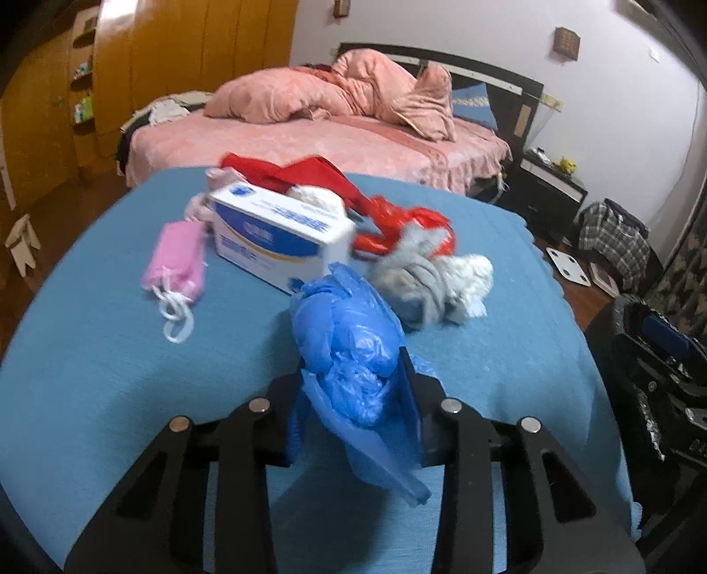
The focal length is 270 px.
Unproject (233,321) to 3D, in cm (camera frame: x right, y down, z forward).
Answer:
(-8.0, 2.0, 16.5)

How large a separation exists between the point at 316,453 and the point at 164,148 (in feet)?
2.843

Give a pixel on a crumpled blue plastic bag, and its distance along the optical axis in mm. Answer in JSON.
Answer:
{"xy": [349, 340], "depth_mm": 97}

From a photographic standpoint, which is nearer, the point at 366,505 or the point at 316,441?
the point at 366,505

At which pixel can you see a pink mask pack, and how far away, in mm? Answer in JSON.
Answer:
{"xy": [177, 261], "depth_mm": 160}

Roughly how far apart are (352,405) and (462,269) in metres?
0.123

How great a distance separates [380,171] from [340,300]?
0.555m

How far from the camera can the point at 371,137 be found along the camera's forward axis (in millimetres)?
755

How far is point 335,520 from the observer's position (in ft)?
0.303

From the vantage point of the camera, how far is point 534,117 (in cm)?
135.8

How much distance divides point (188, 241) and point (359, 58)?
1.298 meters

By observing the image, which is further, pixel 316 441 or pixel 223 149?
pixel 223 149

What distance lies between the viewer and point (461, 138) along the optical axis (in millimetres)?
1119

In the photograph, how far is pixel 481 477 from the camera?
0.153ft

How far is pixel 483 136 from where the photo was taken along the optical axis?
4.389ft

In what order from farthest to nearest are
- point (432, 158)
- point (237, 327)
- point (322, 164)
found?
1. point (432, 158)
2. point (322, 164)
3. point (237, 327)

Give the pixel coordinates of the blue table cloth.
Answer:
(111,353)

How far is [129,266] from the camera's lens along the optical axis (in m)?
0.181

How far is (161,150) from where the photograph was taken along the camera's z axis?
568 mm

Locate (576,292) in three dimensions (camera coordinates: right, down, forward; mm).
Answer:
(1251, 10, 1161)
